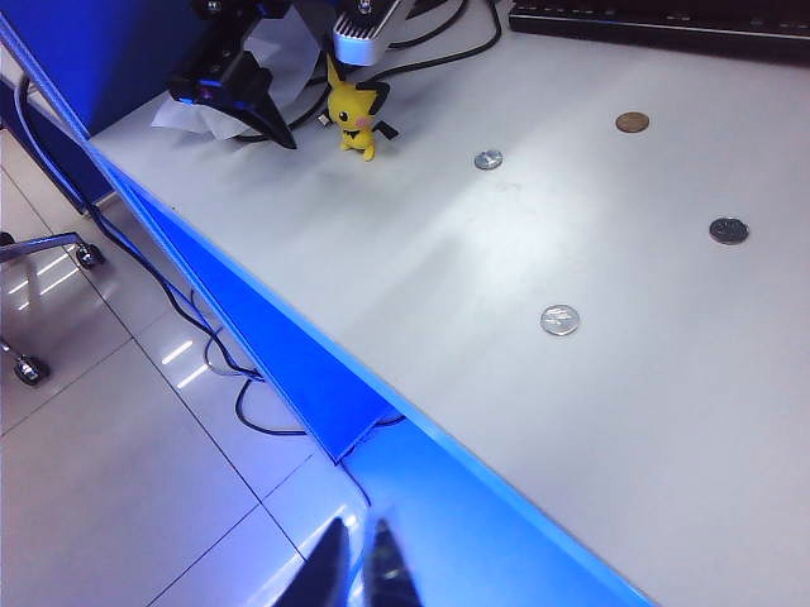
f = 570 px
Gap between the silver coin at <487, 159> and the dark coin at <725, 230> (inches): 5.3
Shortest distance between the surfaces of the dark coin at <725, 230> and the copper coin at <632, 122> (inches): 3.5
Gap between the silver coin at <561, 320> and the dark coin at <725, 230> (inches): 3.4
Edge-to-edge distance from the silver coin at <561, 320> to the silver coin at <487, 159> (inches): 4.8
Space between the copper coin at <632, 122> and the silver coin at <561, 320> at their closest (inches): 5.7
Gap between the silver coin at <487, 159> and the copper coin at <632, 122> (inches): 3.0
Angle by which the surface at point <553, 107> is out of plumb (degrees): 90
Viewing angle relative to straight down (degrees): 40
